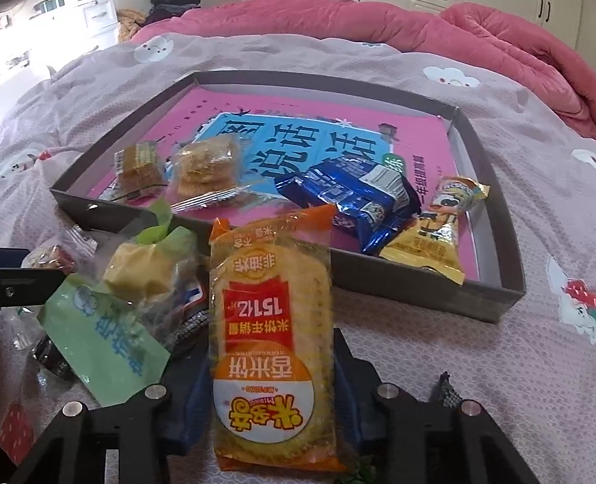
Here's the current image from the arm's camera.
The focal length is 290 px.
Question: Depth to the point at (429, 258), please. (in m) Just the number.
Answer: 0.122

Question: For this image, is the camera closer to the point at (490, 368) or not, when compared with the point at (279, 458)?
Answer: no

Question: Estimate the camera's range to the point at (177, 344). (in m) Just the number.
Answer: 0.104

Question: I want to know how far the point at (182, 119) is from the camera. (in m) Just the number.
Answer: 0.259

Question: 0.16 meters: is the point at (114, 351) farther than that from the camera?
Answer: no

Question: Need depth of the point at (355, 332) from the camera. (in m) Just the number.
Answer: 0.128

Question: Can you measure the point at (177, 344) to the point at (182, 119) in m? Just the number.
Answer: 0.239

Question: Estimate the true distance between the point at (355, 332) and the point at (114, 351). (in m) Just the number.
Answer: 0.110

